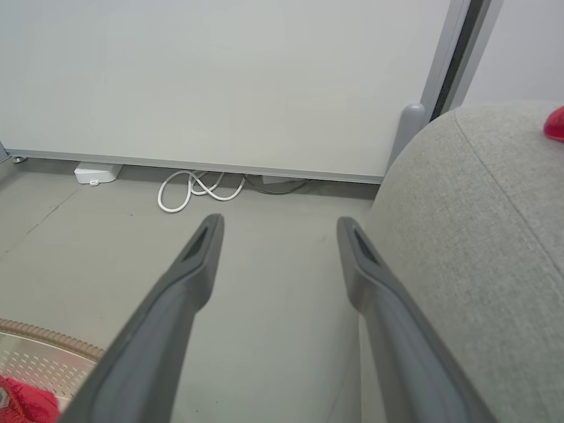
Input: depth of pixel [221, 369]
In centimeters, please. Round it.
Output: 40 cm.
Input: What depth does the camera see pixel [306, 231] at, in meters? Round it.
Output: 0.60 m.
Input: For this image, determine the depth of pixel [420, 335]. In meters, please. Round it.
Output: 0.06 m.
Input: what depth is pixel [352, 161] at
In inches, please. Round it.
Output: 24 in.
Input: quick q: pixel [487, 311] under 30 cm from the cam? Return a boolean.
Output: True
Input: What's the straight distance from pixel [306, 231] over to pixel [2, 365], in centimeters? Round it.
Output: 49 cm.
